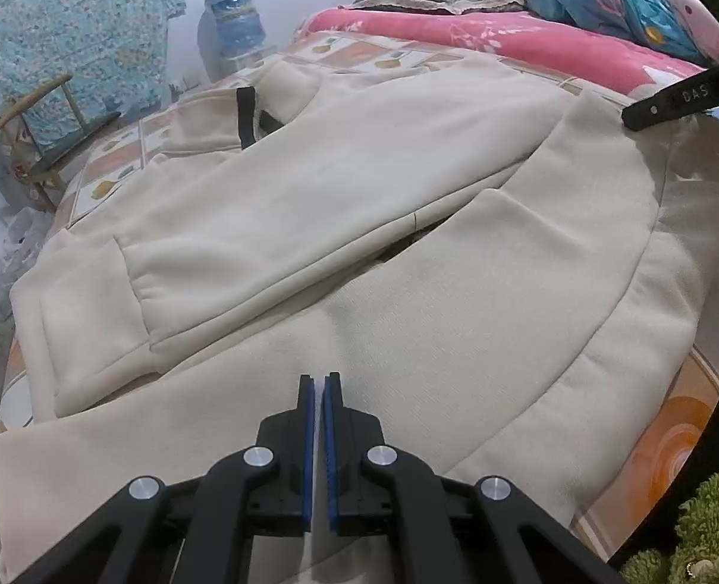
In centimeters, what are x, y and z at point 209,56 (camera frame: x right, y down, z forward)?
(-81.5, -135.9, 163.5)

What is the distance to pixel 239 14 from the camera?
1.419 m

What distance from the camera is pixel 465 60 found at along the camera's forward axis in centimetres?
32.3

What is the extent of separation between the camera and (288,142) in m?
0.251

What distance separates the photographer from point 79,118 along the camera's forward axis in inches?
46.93

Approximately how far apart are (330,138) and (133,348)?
19.3cm

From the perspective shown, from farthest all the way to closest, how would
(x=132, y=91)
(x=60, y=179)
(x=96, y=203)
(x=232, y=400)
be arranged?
1. (x=132, y=91)
2. (x=60, y=179)
3. (x=96, y=203)
4. (x=232, y=400)

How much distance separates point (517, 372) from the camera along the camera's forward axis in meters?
0.112

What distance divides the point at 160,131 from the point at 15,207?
1.755 m

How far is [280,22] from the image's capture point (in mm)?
1652

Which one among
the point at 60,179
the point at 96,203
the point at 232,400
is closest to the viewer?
the point at 232,400

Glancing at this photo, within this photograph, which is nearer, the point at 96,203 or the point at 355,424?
the point at 355,424

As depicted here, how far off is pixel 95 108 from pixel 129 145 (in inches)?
64.17

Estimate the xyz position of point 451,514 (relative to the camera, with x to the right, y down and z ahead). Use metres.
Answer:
(0.020, 0.045, 0.063)

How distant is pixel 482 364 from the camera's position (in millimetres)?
117

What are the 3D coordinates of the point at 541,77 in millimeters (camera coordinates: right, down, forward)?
(196, -221, 299)

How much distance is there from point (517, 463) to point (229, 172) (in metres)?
0.245

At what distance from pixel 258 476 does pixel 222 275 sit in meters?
0.120

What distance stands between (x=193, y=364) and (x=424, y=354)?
0.303 feet

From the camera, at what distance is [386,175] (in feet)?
0.669

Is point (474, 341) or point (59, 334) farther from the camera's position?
point (59, 334)

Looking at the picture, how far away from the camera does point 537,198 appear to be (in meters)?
0.170

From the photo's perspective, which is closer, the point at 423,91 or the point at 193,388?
the point at 193,388
